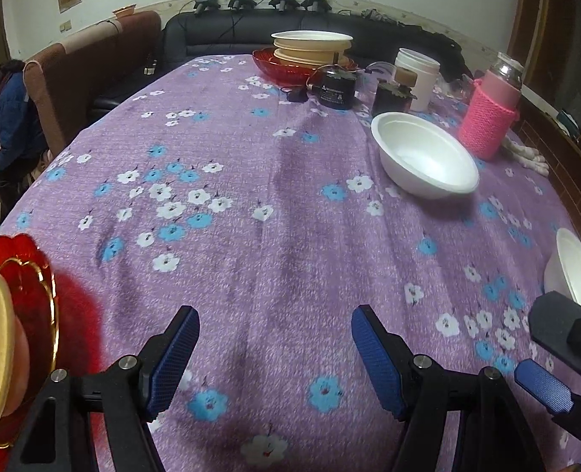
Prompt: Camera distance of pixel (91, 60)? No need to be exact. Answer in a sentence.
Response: The camera is separated from pixel (91, 60) by 77 centimetres.

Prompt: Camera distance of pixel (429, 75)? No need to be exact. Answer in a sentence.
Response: The camera is separated from pixel (429, 75) by 34 centimetres.

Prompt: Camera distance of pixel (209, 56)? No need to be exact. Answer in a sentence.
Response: The camera is separated from pixel (209, 56) by 52 centimetres.

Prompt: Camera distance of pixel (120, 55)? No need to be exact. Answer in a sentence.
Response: The camera is separated from pixel (120, 55) by 94 centimetres.

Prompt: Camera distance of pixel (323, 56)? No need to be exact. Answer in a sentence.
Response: The camera is separated from pixel (323, 56) by 36 centimetres.

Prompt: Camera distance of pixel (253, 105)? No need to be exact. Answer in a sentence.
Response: The camera is separated from pixel (253, 105) by 35 centimetres.

